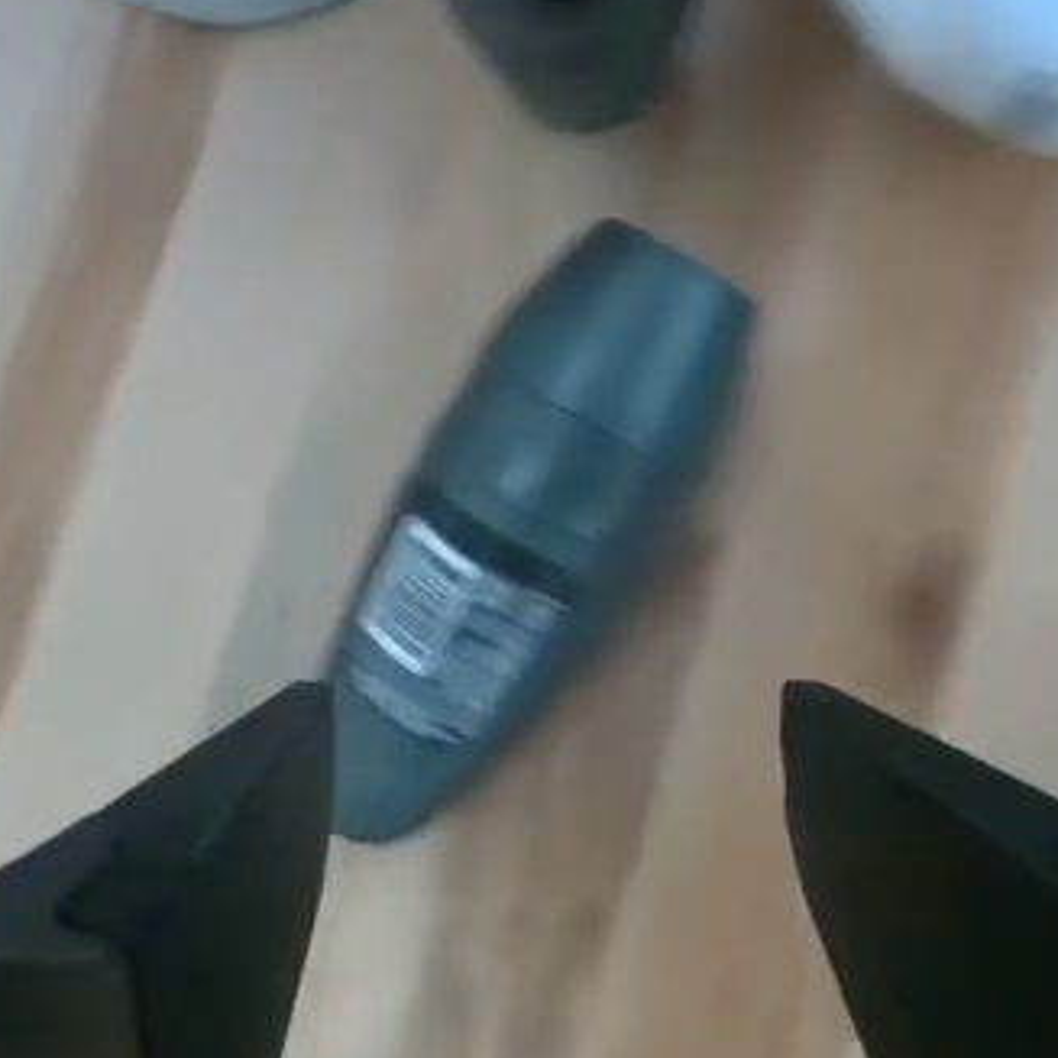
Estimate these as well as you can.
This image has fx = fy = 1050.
The dark grey oblong toiletry at x=571, y=444 — real length?
11.2 cm
I'm curious how wide the dark grey oblong toiletry at x=571, y=444 is.
4.2 cm
What's the spatial distance between the barcode label at x=425, y=584 and the dark grey oblong toiletry at x=571, y=444?
3.3 cm
